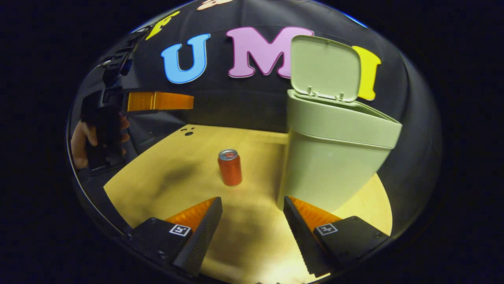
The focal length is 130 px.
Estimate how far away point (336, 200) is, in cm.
20.2
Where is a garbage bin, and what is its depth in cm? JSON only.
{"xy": [343, 135], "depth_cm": 12.4}
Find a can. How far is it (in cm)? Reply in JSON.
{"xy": [228, 160], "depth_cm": 31.2}
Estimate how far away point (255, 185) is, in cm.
37.1
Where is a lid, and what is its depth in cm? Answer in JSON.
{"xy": [333, 65], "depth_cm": 19.4}
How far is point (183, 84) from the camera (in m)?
0.528
